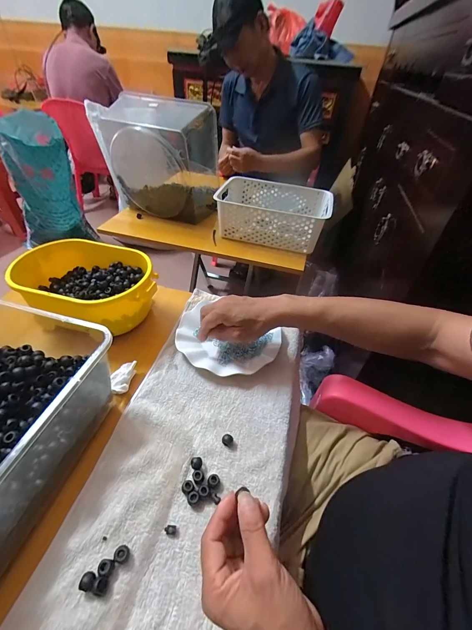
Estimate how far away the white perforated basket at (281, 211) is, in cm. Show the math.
Opposite edges: (214, 194), (330, 217)
Actual size ~ 34.4 cm
Size in the image = sqrt((330 - 214)**2 + (217 - 194)**2) = 118 px
Focal length ~ 280 px
Distance = focal length * actual size / size in the image = 280 * 34.4 / 118 = 81.6 cm
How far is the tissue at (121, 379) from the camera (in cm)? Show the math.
Opposite edges: (133, 360), (119, 394)
Actual size ~ 5.7 cm
Size in the image = sqrt((133 - 119)**2 + (394 - 360)**2) = 37 px
Distance = focal length * actual size / size in the image = 280 * 5.7 / 37 = 43.1 cm
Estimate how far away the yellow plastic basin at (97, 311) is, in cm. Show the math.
Opposite edges: (11, 262), (149, 310)
Actual size ~ 26.6 cm
Size in the image = sqrt((149 - 11)**2 + (310 - 262)**2) = 146 px
Distance = focal length * actual size / size in the image = 280 * 26.6 / 146 = 51.0 cm
